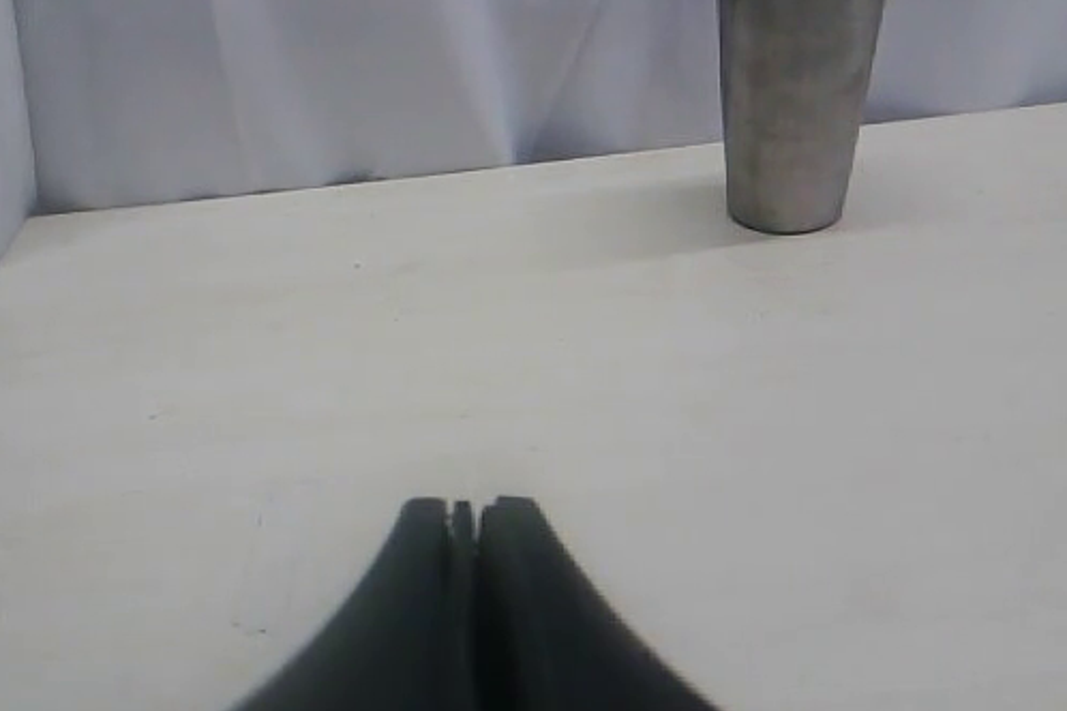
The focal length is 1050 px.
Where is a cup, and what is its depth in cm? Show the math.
Location: (798, 73)
Edge pixels: (721, 82), (871, 73)
Span in the image = sqrt((871 - 721)^2 + (82 - 73)^2) = 150 px
Physical span: about 7.2 cm
Depth = focal length * physical span / span in the image = 1050 * 7.2 / 150 = 50.4 cm
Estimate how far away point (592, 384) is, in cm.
47.0
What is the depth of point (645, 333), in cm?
50.1
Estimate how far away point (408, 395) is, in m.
0.478
